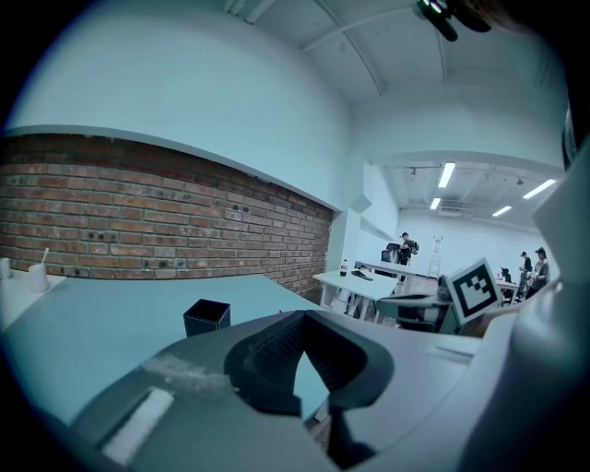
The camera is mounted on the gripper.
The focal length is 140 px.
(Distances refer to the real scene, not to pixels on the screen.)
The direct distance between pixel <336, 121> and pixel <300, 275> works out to 5 feet.
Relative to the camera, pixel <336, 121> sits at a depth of 4 feet.
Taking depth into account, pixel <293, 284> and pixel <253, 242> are 2 feet apart.
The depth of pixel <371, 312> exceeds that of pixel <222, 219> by 4 feet.
